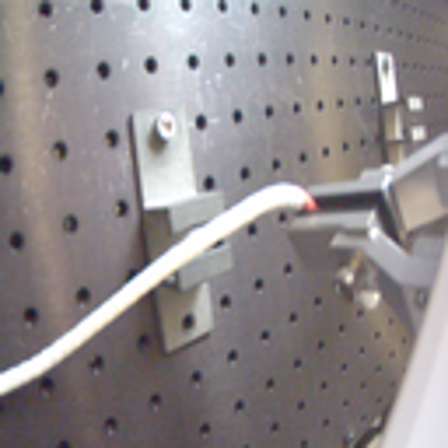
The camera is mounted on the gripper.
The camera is 160 mm above the table.
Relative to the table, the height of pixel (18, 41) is 0 mm.
